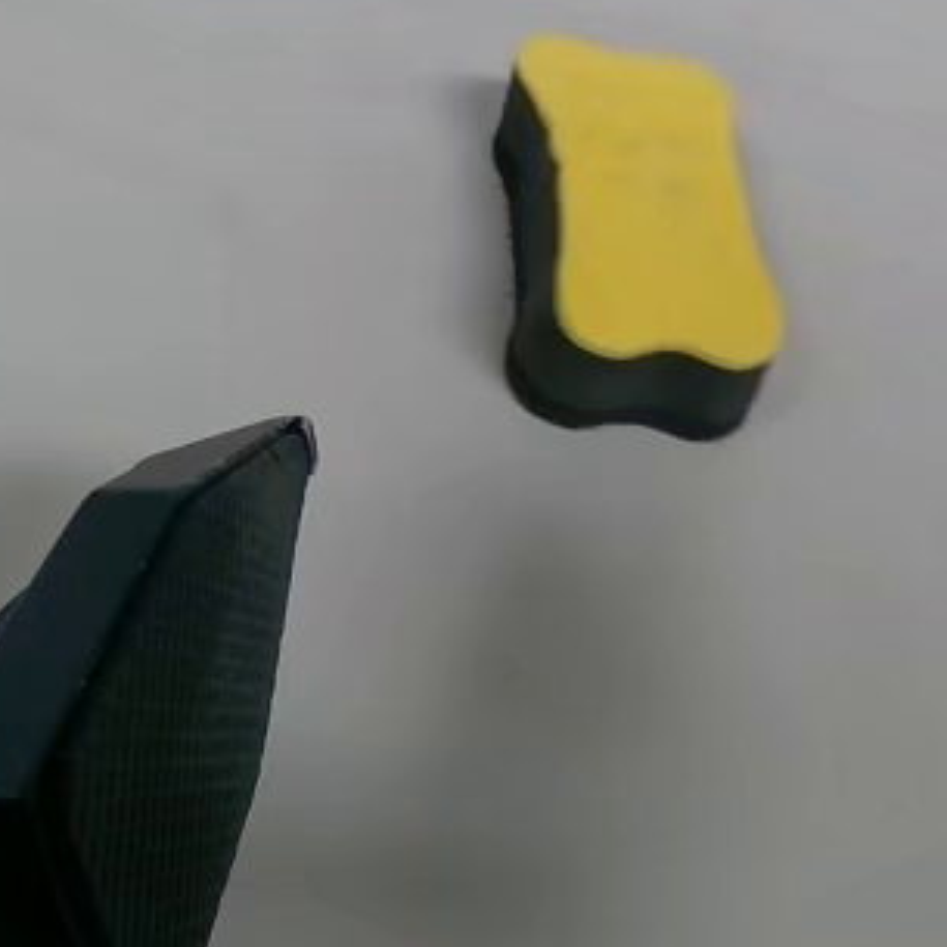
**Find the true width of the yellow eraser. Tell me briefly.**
3.4 centimetres, roughly.

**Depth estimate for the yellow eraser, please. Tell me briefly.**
Looks like 15.8 centimetres.

